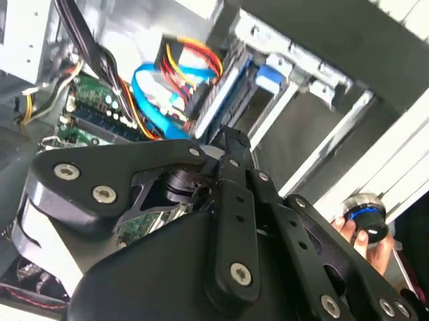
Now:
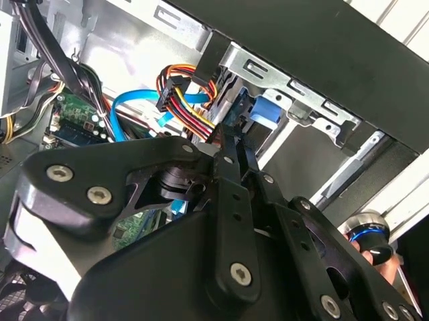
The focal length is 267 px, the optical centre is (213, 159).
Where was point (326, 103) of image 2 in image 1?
[322, 66]
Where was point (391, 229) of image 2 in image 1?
[388, 211]
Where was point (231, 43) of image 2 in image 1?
[239, 9]
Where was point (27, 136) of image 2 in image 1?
[44, 118]
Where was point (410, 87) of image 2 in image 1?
[394, 49]
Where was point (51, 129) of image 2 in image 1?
[68, 109]
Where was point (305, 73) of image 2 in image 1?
[303, 37]
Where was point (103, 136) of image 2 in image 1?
[116, 117]
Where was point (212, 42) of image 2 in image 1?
[224, 10]
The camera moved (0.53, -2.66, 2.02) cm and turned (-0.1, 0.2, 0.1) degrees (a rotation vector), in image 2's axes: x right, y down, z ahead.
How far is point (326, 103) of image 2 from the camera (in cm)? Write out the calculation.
Same point in image 1: (322, 66)
Lens distortion: small
Without the rotation = (322, 66) rotated by (0.1, -0.2, -0.1) degrees = (321, 65)
Parallax in y = 65 - 103 = -38 px
Pixels from centre = 65 - 159 = -94 px
Depth = (focal length × move down - pixels from centre × move ahead) / parallax = (267 × (-2.66) - (-94) × 2.02) / (-38) = (-710.22 - (-189.88)) / (-38) = -520.34 / (-38) = 13.7 cm
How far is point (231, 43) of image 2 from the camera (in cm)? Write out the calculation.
Same point in image 1: (239, 9)
Lens distortion: small
Without the rotation = (239, 9) rotated by (0.1, -0.2, -0.1) degrees = (238, 8)
Parallax in y = 8 - 43 = -35 px
Pixels from centre = 8 - 159 = -151 px
Depth = (focal length × move down - pixels from centre × move ahead) / parallax = (267 × (-2.66) - (-151) × 2.02) / (-35) = (-710.22 - (-305.02)) / (-35) = -405.2 / (-35) = 11.6 cm
